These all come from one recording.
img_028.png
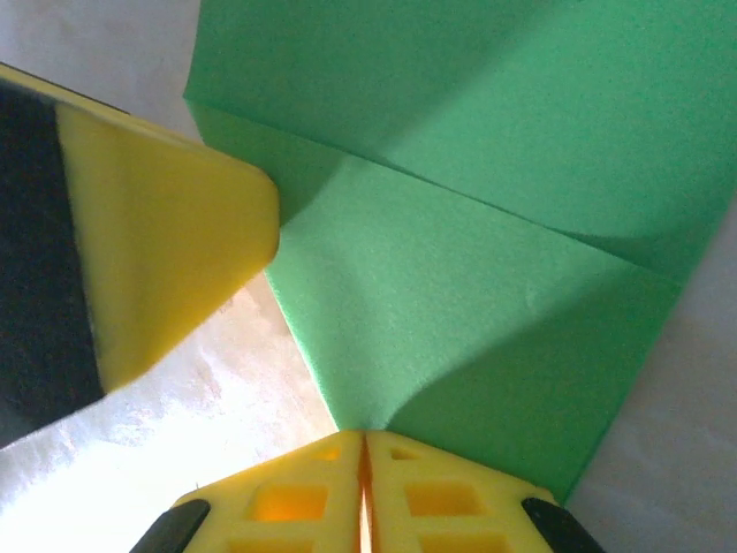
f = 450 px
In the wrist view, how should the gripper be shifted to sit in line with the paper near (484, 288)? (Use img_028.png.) 1.7 centimetres right / 4.1 centimetres up.
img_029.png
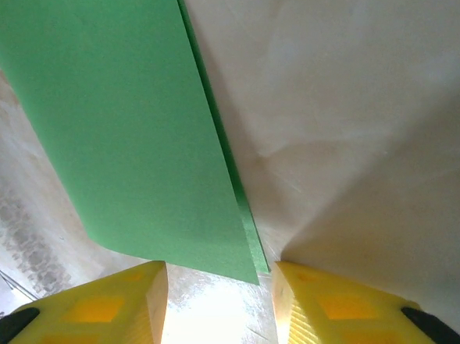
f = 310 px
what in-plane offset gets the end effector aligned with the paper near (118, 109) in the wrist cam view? 3.2 centimetres left / 4.5 centimetres up.
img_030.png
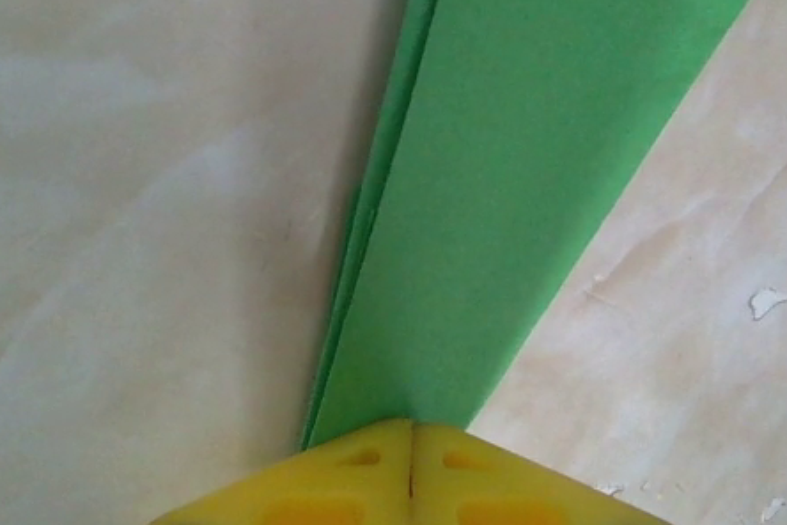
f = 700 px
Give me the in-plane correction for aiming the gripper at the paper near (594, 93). 2.3 centimetres right / 4.5 centimetres up.
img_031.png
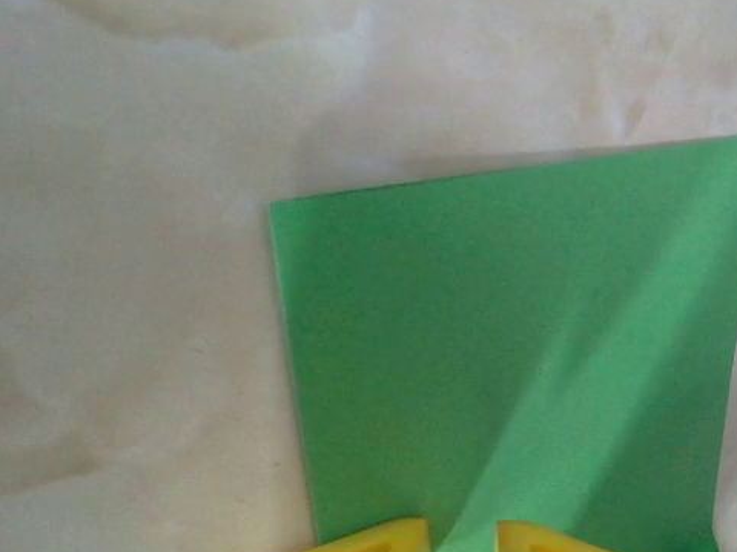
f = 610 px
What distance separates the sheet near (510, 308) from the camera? 9.1 centimetres.
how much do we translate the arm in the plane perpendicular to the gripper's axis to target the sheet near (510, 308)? 0.7 centimetres right / 3.5 centimetres up.
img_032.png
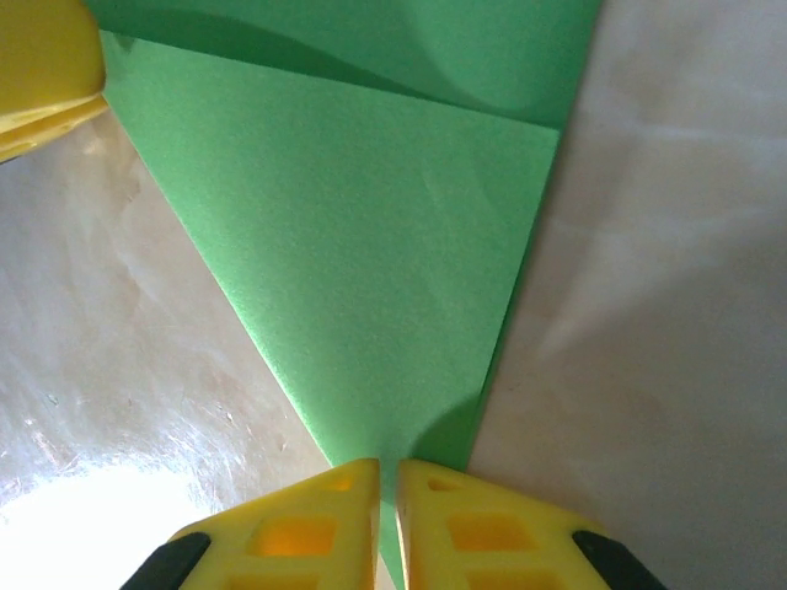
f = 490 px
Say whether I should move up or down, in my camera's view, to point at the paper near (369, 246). Up.
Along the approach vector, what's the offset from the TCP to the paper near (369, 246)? 0.7 centimetres.
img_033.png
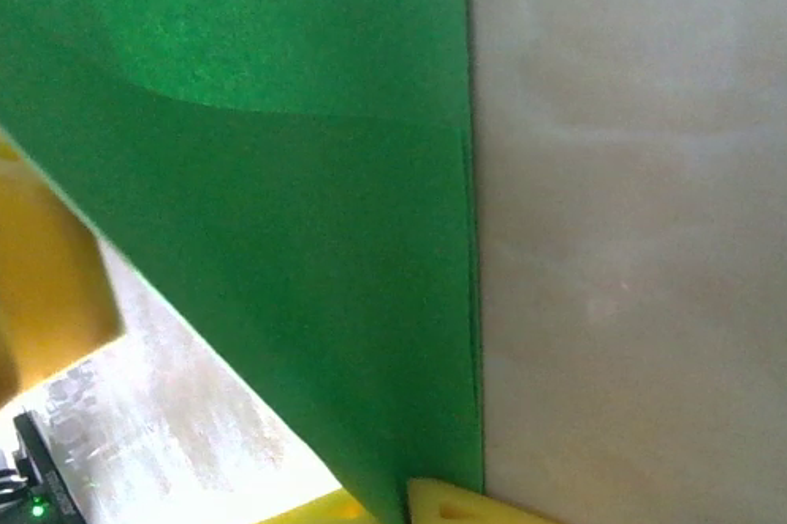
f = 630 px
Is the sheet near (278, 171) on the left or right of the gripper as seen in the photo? Left.
